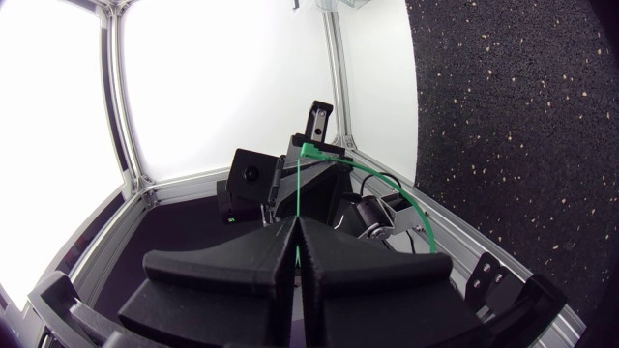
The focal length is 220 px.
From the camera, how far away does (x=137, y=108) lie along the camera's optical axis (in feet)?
1.904

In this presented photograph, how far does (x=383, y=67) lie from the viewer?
0.461 m

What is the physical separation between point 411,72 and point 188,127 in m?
0.655

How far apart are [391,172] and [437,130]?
20.5 centimetres

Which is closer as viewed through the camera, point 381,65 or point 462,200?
point 462,200

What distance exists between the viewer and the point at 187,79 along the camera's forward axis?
1.973 feet

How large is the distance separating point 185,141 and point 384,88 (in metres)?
0.624

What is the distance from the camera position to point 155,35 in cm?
51.8

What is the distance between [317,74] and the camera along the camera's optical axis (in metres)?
0.693

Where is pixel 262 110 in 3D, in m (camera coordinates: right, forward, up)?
(-0.123, 0.693, 0.170)

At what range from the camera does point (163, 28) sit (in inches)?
20.44

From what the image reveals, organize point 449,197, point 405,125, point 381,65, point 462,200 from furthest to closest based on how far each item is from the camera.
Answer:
point 381,65 → point 405,125 → point 449,197 → point 462,200

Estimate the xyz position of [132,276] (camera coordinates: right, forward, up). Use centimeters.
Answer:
(-138.6, 122.4, -93.8)

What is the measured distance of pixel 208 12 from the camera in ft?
1.773

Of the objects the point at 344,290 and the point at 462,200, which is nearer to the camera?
the point at 344,290

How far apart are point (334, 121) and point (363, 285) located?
740 millimetres

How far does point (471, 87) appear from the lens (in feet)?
0.761

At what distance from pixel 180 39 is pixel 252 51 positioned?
25.2 cm

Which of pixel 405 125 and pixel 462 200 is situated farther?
pixel 405 125

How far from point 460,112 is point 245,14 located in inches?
25.91

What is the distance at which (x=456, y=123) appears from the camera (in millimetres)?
282

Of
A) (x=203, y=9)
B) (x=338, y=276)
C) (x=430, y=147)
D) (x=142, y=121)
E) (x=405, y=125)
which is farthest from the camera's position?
(x=142, y=121)

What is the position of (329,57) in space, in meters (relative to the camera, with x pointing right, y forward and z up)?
(0.097, 0.676, 0.356)
